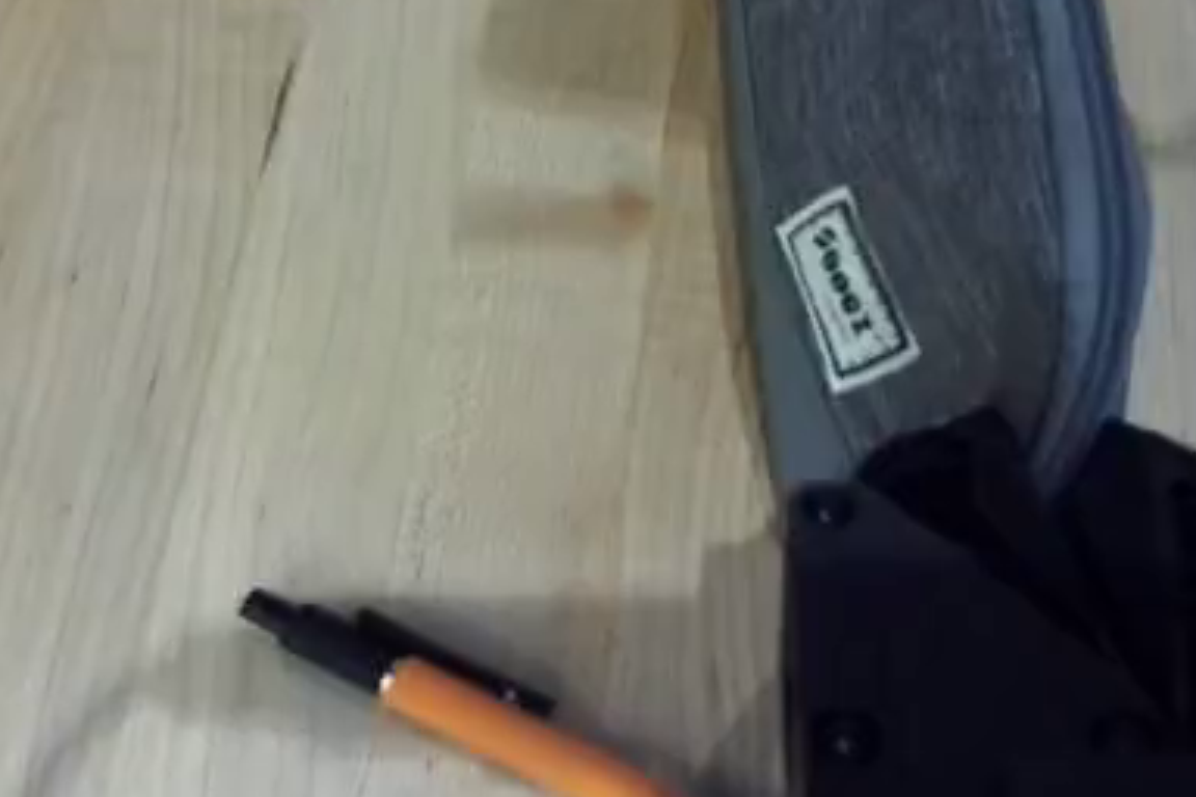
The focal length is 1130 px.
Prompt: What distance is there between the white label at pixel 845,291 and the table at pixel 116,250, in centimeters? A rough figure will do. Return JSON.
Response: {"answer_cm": 16}

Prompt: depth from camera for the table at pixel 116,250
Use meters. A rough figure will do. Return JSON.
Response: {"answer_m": 0.25}

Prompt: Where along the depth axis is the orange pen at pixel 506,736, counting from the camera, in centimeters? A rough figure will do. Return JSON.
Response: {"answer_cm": 22}

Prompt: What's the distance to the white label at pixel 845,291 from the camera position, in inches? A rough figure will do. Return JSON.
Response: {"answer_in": 9}

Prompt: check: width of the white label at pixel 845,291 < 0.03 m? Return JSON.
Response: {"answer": true}

